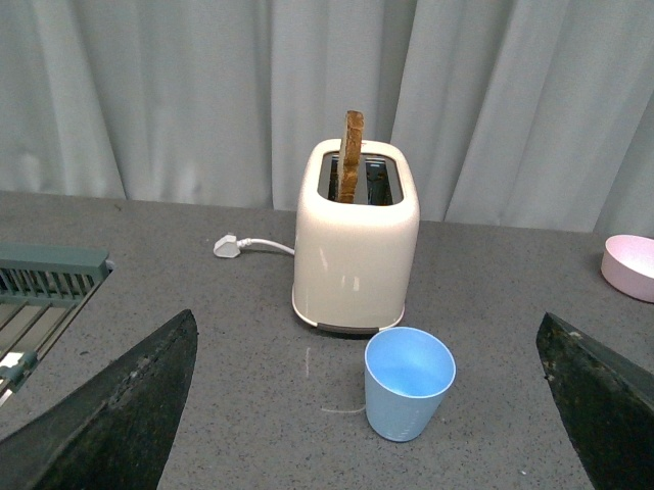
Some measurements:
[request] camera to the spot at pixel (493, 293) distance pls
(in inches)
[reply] Maybe 22 inches.
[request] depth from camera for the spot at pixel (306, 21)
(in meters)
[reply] The depth is 0.55 meters.
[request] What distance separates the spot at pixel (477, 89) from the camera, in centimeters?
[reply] Its depth is about 61 centimeters.
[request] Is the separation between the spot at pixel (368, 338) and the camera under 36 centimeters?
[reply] no
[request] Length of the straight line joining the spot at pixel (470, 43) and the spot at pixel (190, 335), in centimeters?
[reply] Just about 62 centimeters.
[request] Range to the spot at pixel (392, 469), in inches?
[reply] I'd say 14 inches.
